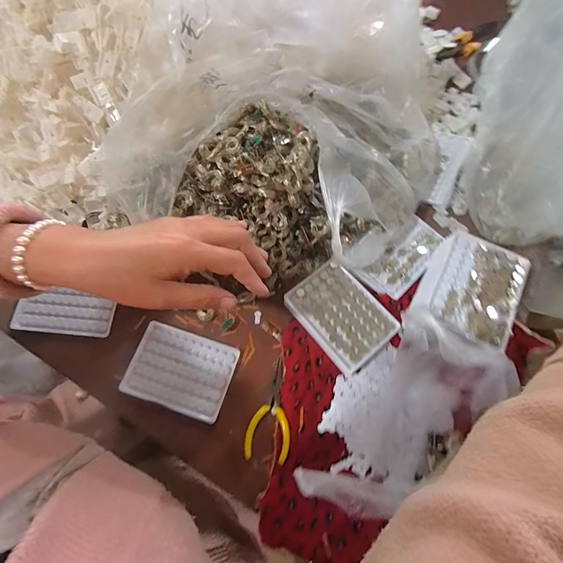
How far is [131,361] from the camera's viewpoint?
43.1 cm

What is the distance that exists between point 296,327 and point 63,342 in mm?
316

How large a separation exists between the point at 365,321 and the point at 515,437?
0.773 ft

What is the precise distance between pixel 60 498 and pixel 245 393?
218 mm

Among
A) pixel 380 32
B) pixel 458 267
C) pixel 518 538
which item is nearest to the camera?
pixel 518 538

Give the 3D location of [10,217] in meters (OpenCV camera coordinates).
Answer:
(-0.226, -0.053, 0.268)

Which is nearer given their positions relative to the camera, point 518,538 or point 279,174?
point 518,538

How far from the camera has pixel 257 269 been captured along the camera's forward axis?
1.052 feet

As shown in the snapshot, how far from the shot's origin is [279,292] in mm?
462

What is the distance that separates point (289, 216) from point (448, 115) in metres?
0.370

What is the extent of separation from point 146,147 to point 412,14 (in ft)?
1.317

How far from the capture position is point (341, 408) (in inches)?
16.16

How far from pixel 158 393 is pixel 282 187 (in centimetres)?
31.2

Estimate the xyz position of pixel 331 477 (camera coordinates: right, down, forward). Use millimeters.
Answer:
(48, 188, 308)

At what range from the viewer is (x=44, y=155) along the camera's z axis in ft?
1.497

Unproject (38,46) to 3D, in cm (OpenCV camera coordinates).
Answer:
(-31.7, -30.7, 42.1)

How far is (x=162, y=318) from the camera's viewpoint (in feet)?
1.465

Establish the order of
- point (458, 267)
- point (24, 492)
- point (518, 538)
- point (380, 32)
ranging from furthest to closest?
1. point (380, 32)
2. point (458, 267)
3. point (24, 492)
4. point (518, 538)

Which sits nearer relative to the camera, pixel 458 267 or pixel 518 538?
pixel 518 538

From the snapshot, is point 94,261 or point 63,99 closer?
point 94,261

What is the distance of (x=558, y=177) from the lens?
38.5 cm

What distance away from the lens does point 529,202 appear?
41.1cm

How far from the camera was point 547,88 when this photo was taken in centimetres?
39.6
